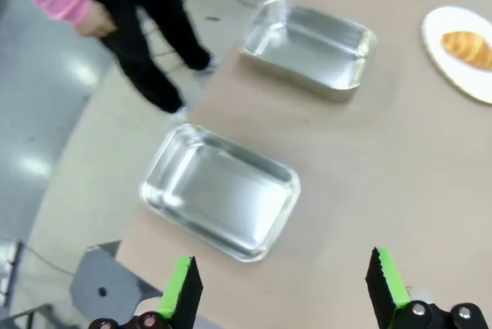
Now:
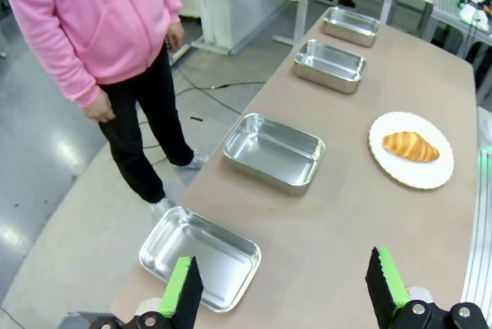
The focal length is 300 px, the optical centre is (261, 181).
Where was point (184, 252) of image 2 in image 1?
[201, 179]
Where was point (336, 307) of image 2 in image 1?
[390, 247]
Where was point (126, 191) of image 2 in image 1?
[143, 103]
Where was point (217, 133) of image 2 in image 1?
[237, 32]
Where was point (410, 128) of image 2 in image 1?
[472, 28]
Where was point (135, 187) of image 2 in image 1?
[151, 99]
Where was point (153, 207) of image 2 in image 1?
[174, 118]
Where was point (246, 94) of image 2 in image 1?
out of view
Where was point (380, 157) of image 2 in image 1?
[439, 58]
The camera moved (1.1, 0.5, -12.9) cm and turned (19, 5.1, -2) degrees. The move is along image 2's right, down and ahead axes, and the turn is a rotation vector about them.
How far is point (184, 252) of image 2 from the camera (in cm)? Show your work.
In image 1: (201, 179)
Lens distortion: small
With the camera's turn undone = (201, 179) rotated by (-19, -5.1, 2) degrees = (167, 280)
Disparity in y = 280 − 252 = 28 px
Pixels from centre = 280 − 181 = 99 px
Depth = (focal length × move down − pixels from centre × move ahead) ÷ disparity = (300 × 0.5 − 99 × (-12.9)) ÷ 28 = (150 − (-1277.1)) ÷ 28 = 1427.1 ÷ 28 = 51.0 cm
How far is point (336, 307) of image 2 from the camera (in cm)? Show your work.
In image 1: (390, 247)
Lens distortion: too large to triangulate
Depth by eye ≈ 47.6 cm
